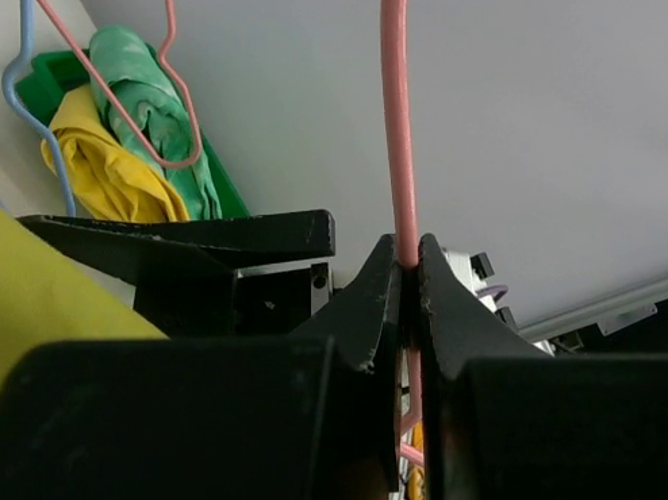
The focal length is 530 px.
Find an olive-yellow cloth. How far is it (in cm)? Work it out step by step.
Location: (114, 183)
Endpoints: (79, 198), (131, 153)
Size in pixels = √((131 - 79)² + (198 - 153)²) = 69 px
Physical size ≈ 7.9 cm
Depth = focal length × physical size / size in pixels = 530 × 7.9 / 69 = 60.7 cm
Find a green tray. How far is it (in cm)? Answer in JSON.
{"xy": [60, 72], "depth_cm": 66.0}
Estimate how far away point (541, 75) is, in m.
0.830
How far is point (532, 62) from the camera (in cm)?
82.6
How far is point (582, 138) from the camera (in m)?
0.854
